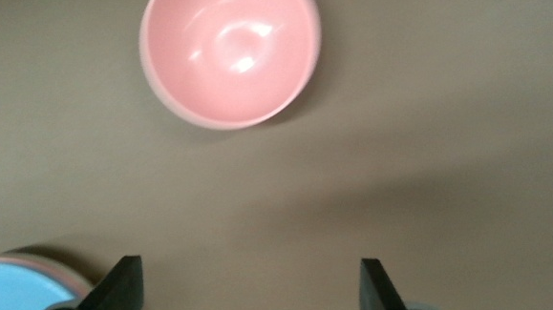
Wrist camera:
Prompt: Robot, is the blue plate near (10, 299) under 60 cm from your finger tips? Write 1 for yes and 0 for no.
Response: 1

